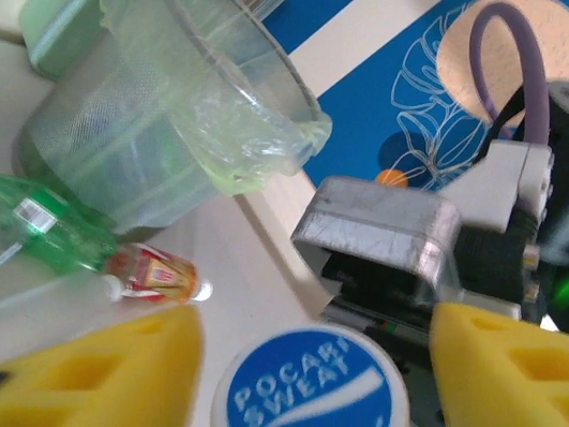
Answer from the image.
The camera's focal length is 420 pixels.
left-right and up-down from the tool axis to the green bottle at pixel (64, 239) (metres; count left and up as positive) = +0.25, -0.17
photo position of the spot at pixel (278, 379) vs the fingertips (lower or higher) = lower
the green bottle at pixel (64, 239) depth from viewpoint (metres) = 0.41
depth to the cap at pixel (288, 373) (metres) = 0.08
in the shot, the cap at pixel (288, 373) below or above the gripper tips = below
